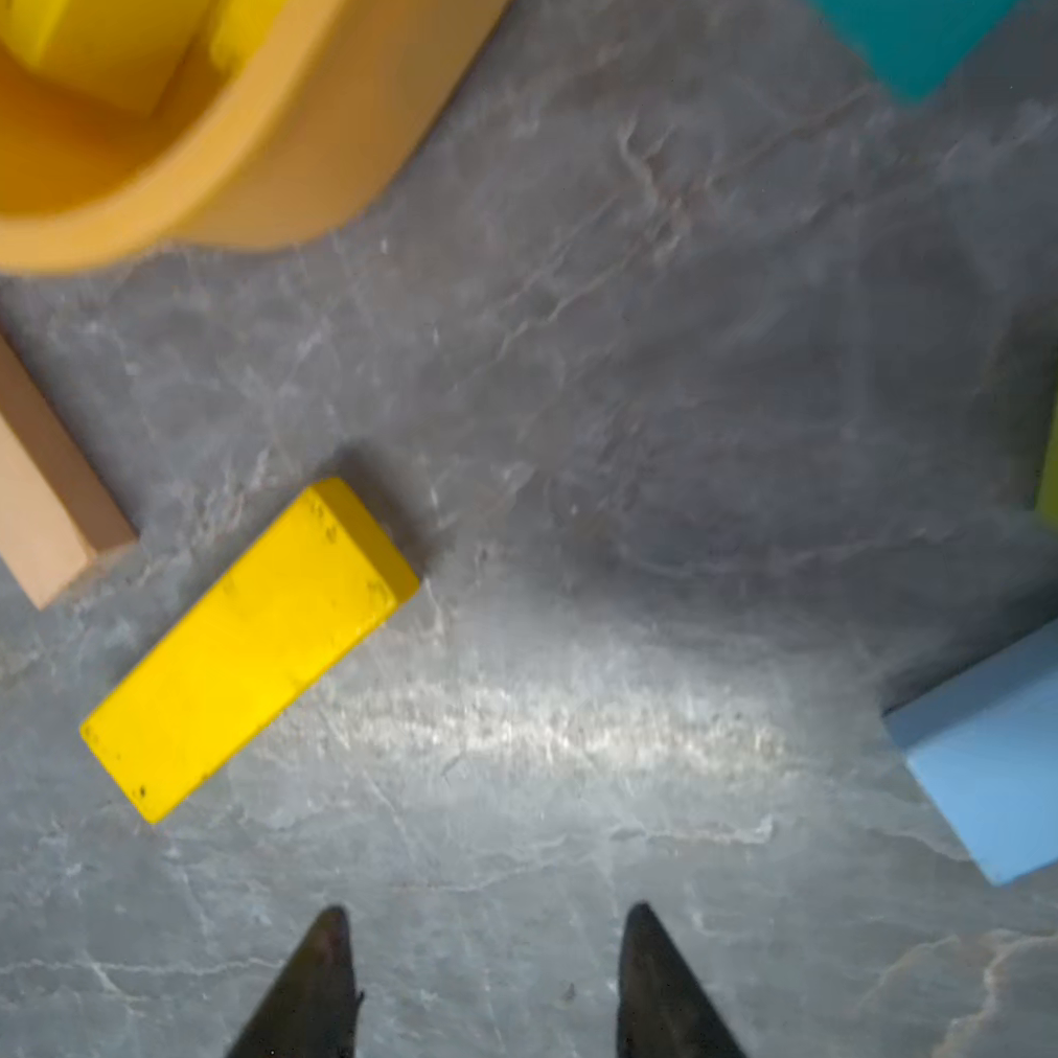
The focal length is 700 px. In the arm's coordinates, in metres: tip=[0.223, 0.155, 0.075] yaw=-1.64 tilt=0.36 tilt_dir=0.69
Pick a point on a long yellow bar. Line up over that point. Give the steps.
Long yellow bar: at (323, 580)
Going straight down, the gripper lands at: (556, 735)
Error right in the image ≈ -0.047 m
Error up in the image ≈ 0.034 m
Image right, in the arm's axes = (cos(yaw), sin(yaw)) = (cos(-1.64), sin(-1.64)) = (-0.069, -0.998)
Image up, in the arm's axes = (-sin(yaw), cos(yaw)) = (0.998, -0.069)
Move = error right · image right + error up · image up = -0.047 · (-0.069, -0.998) + 0.034 · (0.998, -0.069) = (0.037, 0.045) m
Goal = tip + move = (0.223, 0.155) + (0.037, 0.045) = (0.260, 0.200) m
Distance to move = √(0.037² + 0.045²) = 0.058 m
Already lined up (within 0.02 m)? 0.058 ≥ 0.02, so no
